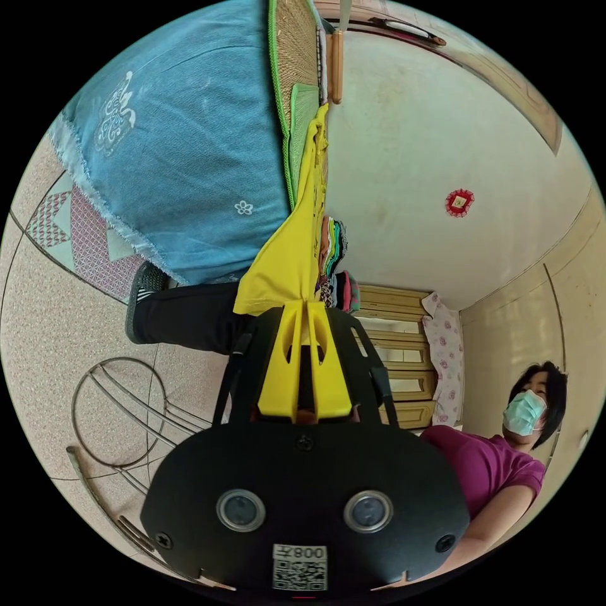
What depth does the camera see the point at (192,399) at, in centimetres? around 86.5 cm
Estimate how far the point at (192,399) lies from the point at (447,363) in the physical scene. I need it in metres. around 2.894 m
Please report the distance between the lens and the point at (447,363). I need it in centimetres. around 194.8 cm
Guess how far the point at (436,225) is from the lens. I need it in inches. around 53.3 in
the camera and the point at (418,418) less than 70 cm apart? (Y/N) N
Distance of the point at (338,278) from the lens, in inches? around 82.9 in
